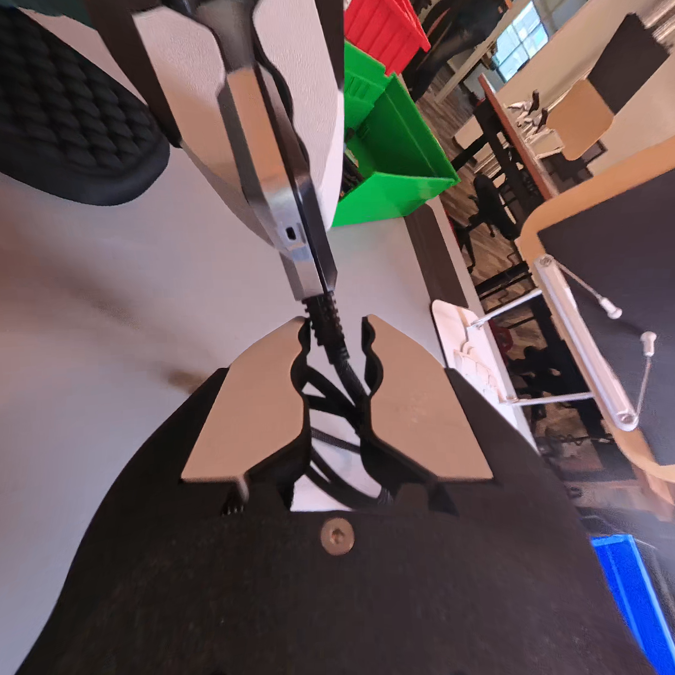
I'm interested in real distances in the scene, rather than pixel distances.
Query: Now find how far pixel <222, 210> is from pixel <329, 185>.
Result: 185 mm.
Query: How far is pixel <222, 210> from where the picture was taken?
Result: 273 mm.
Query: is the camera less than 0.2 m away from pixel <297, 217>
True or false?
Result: True.
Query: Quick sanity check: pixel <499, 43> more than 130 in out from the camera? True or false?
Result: True.
